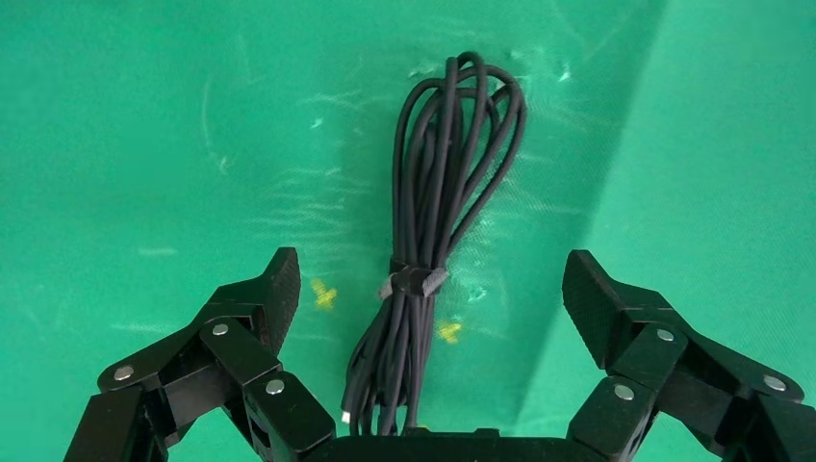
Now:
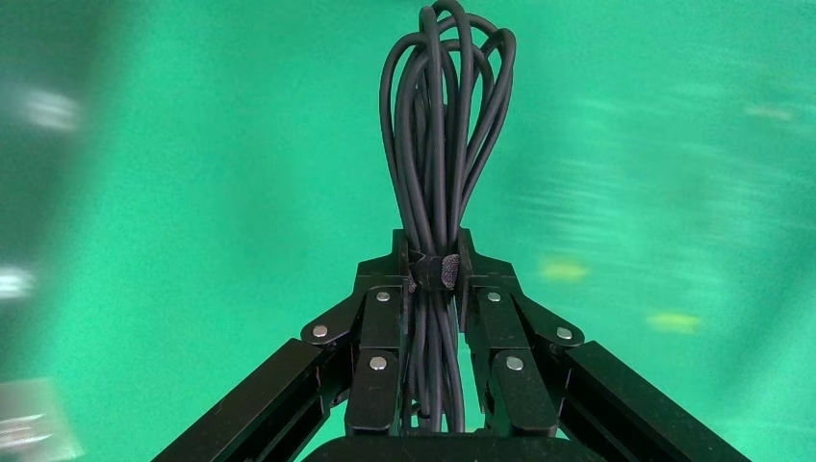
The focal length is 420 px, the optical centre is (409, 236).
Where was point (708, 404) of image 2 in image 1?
[436, 402]
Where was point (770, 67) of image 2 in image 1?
[435, 34]
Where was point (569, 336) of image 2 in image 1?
on the gripper
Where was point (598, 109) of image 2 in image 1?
[269, 88]
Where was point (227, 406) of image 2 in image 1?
on the gripper
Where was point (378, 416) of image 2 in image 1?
on the gripper
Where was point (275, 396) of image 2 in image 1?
on the gripper
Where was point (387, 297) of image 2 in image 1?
on the gripper
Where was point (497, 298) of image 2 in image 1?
on the gripper
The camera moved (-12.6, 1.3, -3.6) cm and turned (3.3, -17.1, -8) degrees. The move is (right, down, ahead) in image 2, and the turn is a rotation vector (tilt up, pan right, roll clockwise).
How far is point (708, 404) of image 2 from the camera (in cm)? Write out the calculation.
Same point in image 1: (436, 402)
Lens distortion: small
Without the rotation = (436, 402) rotated by (-3.3, 17.1, 8) degrees = (542, 453)
Parallax in x = 542 - 708 = -166 px
Pixels from centre = 542 - 409 = 133 px
Depth = (focal length * move right - pixels from centre * move ahead) / parallax = (420 * (-12.6) - 133 * (-3.6)) / (-166) = (-5292 - (-478.8)) / (-166) = -4813.2 / (-166) = 29.0 cm
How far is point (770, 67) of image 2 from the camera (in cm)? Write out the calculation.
Same point in image 1: (435, 34)
Lens distortion: small
Without the rotation = (435, 34) rotated by (-3.3, 17.1, 8) degrees = (593, 64)
Parallax in x = 593 - 770 = -177 px
Pixels from centre = 593 - 409 = 184 px
Depth = (focal length * move right - pixels from centre * move ahead) / parallax = (420 * (-12.6) - 184 * (-3.6)) / (-177) = (-5292 - (-662.4)) / (-177) = -4629.6 / (-177) = 26.2 cm
